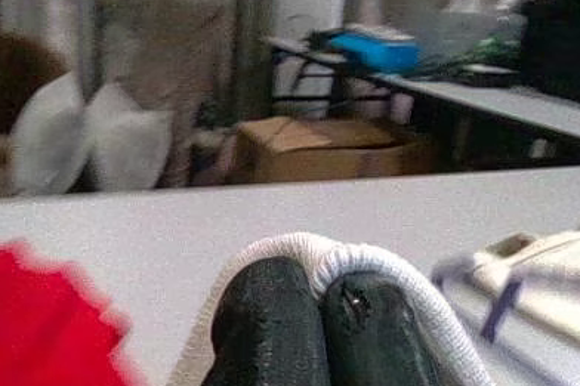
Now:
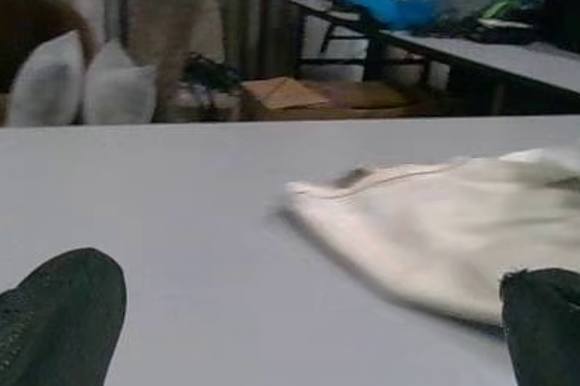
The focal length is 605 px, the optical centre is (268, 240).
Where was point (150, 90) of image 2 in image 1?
[164, 135]
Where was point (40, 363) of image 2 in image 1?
on the gripper
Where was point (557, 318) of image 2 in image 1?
on the gripper
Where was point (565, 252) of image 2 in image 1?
out of view
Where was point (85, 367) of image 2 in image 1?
on the gripper
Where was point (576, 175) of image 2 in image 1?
out of view
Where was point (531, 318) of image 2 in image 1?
on the gripper
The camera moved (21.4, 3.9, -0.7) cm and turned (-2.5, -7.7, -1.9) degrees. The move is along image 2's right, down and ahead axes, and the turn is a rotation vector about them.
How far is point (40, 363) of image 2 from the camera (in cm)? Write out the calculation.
Same point in image 1: it moves with the camera, so can't triangulate
Estimated depth ~ 6.8 cm
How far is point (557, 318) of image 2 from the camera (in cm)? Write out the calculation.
Same point in image 1: it moves with the camera, so can't triangulate
Estimated depth ~ 8.6 cm
